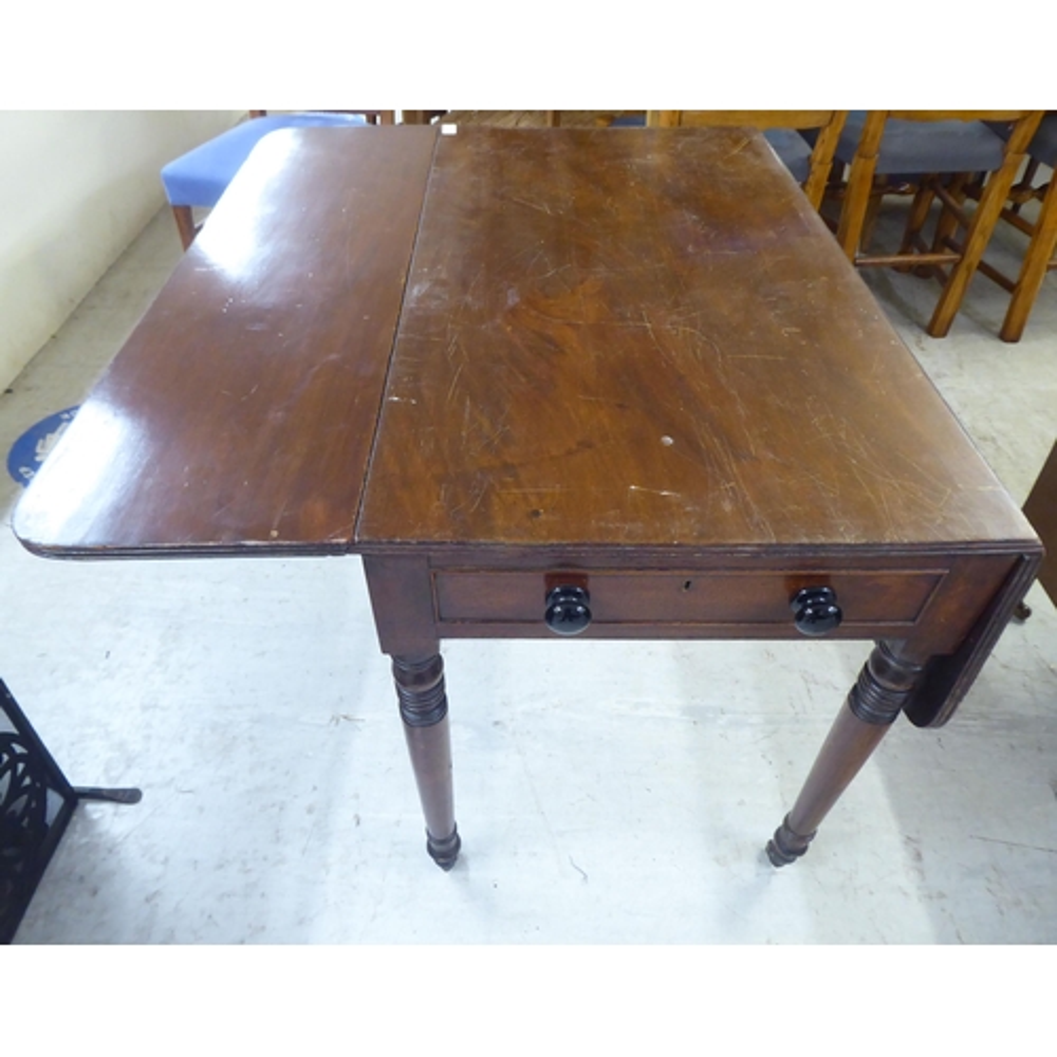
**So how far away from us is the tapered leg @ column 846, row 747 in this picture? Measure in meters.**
1.063 meters.

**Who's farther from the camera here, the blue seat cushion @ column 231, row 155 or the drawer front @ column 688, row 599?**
The blue seat cushion lies farther out.

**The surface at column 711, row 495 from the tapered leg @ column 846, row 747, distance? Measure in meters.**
My estimate is 0.355 meters.

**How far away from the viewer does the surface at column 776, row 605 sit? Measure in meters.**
Estimated at 0.927 meters.

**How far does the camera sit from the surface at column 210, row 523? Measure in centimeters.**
86.1 centimeters.

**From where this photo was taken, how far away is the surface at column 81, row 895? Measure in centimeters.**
Approximately 124.9 centimeters.

